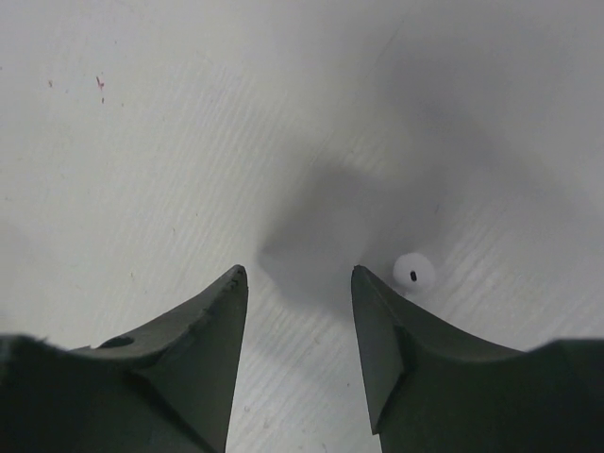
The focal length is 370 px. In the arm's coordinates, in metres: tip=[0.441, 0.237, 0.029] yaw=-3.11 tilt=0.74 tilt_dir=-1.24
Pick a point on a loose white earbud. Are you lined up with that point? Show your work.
Loose white earbud: pixel (413, 272)
Spot straight below the gripper: (305, 266)
Offset right in the picture: about 0.044 m
Offset up in the picture: about 0.002 m
Picture right, in the arm's axes = (cos(yaw), sin(yaw)) = (cos(-3.11), sin(-3.11)) = (-1.000, -0.032)
Picture up, in the arm's axes = (-sin(yaw), cos(yaw)) = (0.032, -1.000)
Move = offset right * picture right + offset up * picture up = 0.044 * (-1.000, -0.032) + 0.002 * (0.032, -1.000) = (-0.044, -0.003) m
Goal = tip + move = (0.441, 0.237) + (-0.044, -0.003) = (0.397, 0.234) m
Distance to move = sqrt((-0.044)^2 + (-0.003)^2) = 0.044 m
Lined up (within 0.02 m)? 0.044 >= 0.02, so no
